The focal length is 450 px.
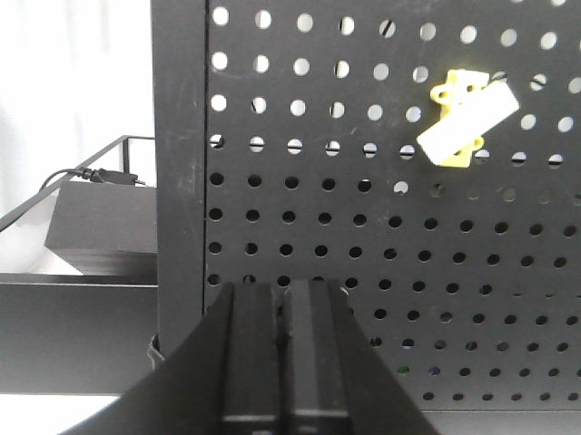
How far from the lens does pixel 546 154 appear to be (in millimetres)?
189

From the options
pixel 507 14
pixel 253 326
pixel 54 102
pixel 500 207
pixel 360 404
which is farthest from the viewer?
pixel 54 102

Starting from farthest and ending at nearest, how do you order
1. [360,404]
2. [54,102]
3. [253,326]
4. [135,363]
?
[54,102] → [135,363] → [253,326] → [360,404]

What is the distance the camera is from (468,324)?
0.216 m

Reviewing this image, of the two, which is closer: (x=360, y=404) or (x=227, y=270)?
(x=360, y=404)

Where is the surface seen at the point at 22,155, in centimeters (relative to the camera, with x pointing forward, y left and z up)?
(90.6, 51.8, 8.6)

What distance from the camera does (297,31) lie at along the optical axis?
0.556 feet

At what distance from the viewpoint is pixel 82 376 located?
25.4 centimetres

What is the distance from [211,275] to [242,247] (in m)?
0.022

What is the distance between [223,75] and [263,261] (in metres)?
0.082

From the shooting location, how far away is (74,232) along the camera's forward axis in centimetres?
24.3

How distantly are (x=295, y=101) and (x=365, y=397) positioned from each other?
13.2 cm

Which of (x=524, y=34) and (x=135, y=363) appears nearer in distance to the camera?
(x=524, y=34)

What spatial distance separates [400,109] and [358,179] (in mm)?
33

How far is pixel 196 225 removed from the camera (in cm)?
19.2

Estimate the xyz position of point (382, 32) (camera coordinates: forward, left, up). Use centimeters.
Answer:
(17.2, -3.9, 6.4)

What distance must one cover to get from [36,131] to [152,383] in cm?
96.3

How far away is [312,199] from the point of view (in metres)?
0.192

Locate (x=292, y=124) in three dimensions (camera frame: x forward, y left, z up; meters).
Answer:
(0.181, -0.005, 0.030)

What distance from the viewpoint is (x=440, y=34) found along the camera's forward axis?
17.2 centimetres

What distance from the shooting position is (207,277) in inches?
7.92

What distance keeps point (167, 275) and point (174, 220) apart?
0.027 m

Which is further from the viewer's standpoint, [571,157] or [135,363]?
[135,363]
